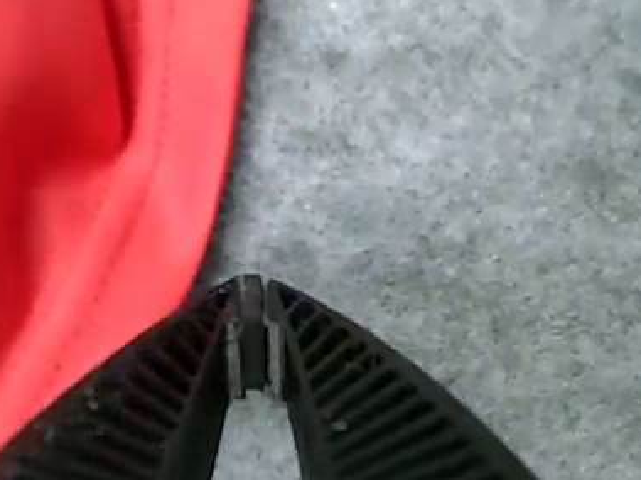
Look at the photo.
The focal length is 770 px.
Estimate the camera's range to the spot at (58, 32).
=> ~0.098 meters
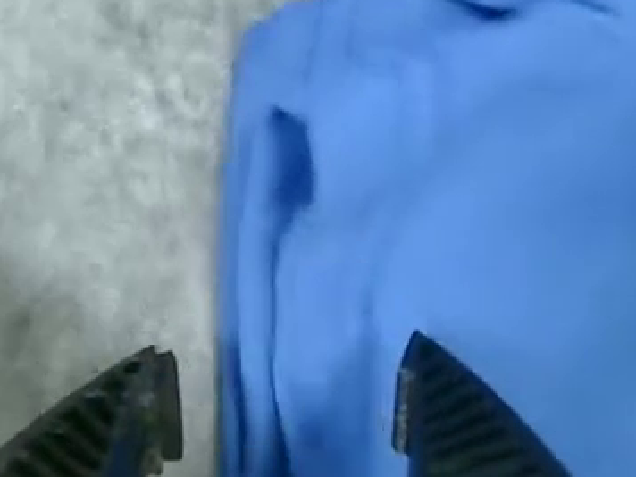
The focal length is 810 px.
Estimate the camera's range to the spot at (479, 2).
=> ~0.119 meters
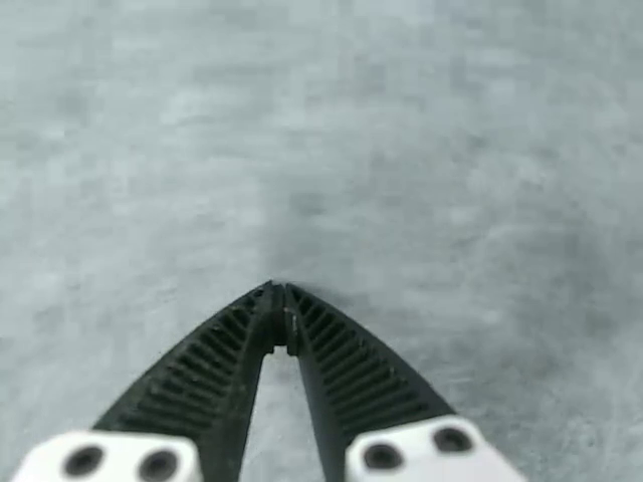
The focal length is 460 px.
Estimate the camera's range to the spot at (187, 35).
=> ~0.113 meters
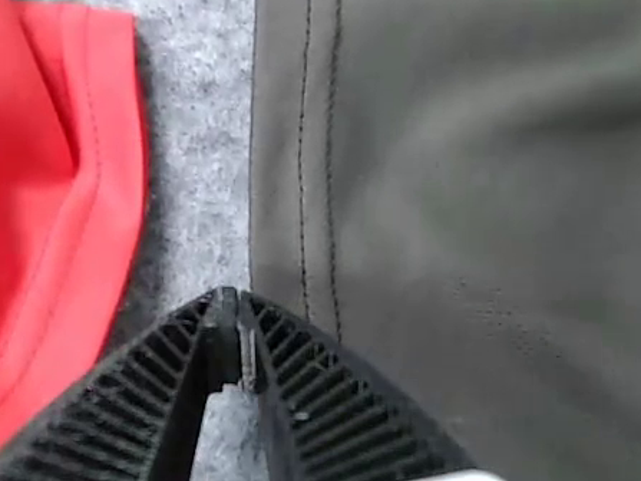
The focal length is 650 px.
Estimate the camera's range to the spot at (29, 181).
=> ~0.134 meters
